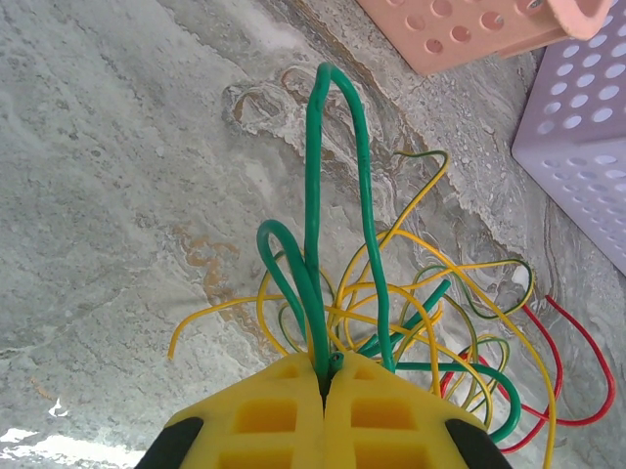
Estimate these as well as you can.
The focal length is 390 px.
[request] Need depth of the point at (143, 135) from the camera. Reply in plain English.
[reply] 13.8 centimeters, roughly.
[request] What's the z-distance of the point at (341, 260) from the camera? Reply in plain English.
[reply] The depth is 18.5 centimeters.
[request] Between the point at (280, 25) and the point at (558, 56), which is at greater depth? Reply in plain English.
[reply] Looks like the point at (558, 56).
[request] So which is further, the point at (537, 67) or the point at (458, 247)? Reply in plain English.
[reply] It's the point at (537, 67).
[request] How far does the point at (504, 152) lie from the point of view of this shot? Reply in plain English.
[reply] Close to 24.8 centimeters.
